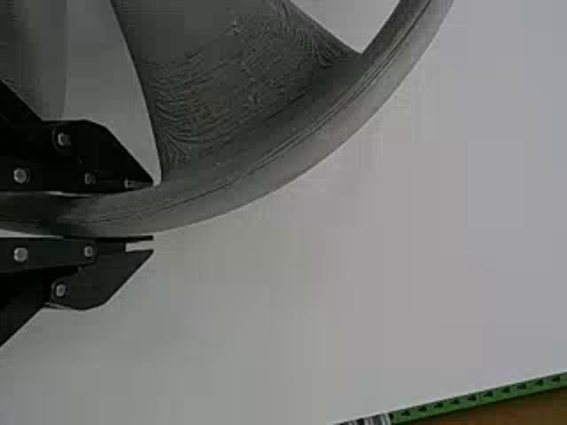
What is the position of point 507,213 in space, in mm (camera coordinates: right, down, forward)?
(132, 1, 216)

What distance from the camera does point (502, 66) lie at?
0.684 feet

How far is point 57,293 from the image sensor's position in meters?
0.111

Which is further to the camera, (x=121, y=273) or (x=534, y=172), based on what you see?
(x=534, y=172)

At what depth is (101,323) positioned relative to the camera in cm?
25.0

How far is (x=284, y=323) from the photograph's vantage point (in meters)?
0.237

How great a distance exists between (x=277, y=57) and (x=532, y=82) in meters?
0.161

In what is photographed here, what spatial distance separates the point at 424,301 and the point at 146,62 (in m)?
0.193

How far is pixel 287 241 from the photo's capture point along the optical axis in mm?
232

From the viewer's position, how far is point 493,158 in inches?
8.43

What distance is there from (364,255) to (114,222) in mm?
148

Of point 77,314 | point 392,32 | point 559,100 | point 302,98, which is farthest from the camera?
point 77,314

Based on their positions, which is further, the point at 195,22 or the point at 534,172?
the point at 534,172

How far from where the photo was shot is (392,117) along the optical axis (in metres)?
0.218

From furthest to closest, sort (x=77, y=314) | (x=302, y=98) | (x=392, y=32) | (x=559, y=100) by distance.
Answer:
(x=77, y=314), (x=559, y=100), (x=302, y=98), (x=392, y=32)

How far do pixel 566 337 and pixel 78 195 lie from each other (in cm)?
26.7

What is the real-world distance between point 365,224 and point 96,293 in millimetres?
150

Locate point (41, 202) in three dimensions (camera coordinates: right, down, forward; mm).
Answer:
(-78, -3, 127)

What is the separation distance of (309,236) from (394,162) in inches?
2.62

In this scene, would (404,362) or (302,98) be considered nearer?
(302,98)

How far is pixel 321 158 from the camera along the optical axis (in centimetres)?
11.7

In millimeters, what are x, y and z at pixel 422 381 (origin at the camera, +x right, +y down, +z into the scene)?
(87, 106, 231)

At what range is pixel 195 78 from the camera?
0.463ft
